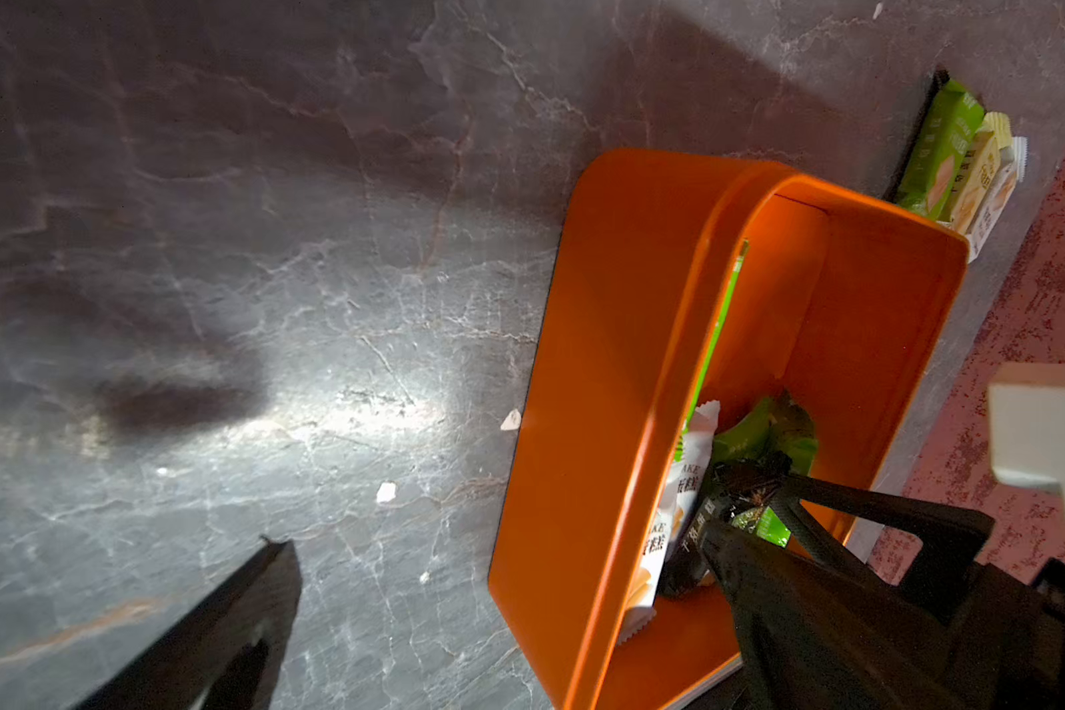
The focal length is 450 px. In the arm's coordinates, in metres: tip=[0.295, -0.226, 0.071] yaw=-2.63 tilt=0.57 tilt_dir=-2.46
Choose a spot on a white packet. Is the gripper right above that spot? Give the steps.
White packet: pixel (702, 450)
Spot straight below the gripper: (412, 414)
Error right in the image ≈ 0.131 m
Error up in the image ≈ -0.055 m
Image right, in the arm's axes = (cos(yaw), sin(yaw)) = (cos(-2.63), sin(-2.63)) = (-0.872, -0.490)
Image up, in the arm's axes = (-sin(yaw), cos(yaw)) = (0.490, -0.872)
Move = error right × image right + error up × image up = 0.131 × (-0.872, -0.490) + (-0.055) × (0.490, -0.872) = (-0.141, -0.016) m
New position = tip + move = (0.295, -0.226) + (-0.141, -0.016) = (0.154, -0.242) m
Distance to move = √((-0.141)² + (-0.016)²) = 0.142 m
Lined up (within 0.02 m)? 0.142 ≥ 0.02, so no
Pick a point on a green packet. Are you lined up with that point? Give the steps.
Green packet: pixel (955, 114)
Spot straight below the gripper: (412, 414)
Error right in the image ≈ 0.320 m
Error up in the image ≈ 0.084 m
Image right, in the arm's axes = (cos(yaw), sin(yaw)) = (cos(-2.63), sin(-2.63)) = (-0.872, -0.490)
Image up, in the arm's axes = (-sin(yaw), cos(yaw)) = (0.490, -0.872)
Move = error right × image right + error up × image up = 0.320 × (-0.872, -0.490) + 0.084 × (0.490, -0.872) = (-0.238, -0.230) m
New position = tip + move = (0.295, -0.226) + (-0.238, -0.230) = (0.057, -0.456) m
Distance to move = √((-0.238)² + (-0.230)²) = 0.331 m
Lined up (within 0.02 m)? 0.331 ≥ 0.02, so no
